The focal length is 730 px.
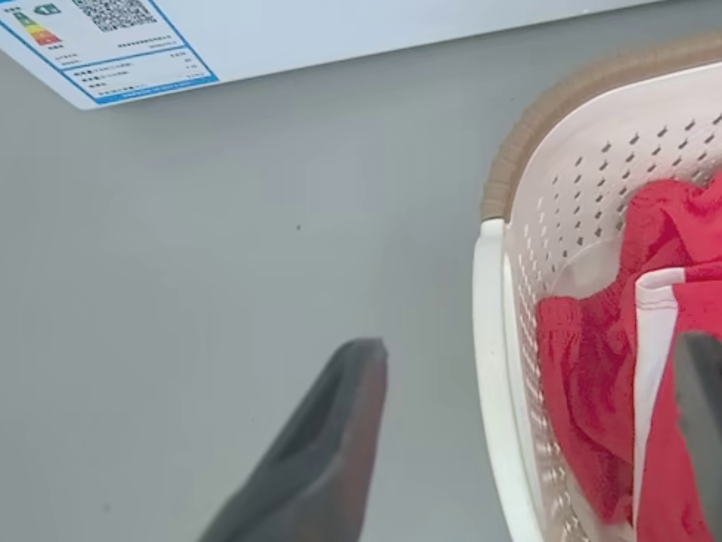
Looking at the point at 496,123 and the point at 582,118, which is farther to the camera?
the point at 496,123

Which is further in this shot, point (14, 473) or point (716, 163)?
point (14, 473)

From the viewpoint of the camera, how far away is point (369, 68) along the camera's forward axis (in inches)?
16.65

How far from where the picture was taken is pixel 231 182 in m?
0.428

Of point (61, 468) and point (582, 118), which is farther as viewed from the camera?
point (61, 468)

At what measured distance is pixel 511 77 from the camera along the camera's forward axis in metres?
0.401

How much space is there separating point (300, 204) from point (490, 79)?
127 mm

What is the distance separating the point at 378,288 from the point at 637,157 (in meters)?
0.159

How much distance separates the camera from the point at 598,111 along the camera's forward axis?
0.269 meters

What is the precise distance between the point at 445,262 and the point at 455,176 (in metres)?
0.049

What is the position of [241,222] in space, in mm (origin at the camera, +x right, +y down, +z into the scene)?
(-63, -27, 422)

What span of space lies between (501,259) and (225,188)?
224 millimetres

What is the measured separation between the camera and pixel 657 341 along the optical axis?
0.279m

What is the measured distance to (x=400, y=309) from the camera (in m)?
0.391

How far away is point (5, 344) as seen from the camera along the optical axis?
1.432 feet

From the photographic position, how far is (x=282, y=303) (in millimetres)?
405

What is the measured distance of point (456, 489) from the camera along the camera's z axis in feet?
1.204

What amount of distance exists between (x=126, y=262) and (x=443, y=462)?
8.00 inches

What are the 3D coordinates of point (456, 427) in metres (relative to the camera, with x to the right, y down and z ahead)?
(0.048, 0.080, 0.372)

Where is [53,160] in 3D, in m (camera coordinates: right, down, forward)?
(-0.168, -0.063, 0.455)

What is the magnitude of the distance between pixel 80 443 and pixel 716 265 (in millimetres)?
326
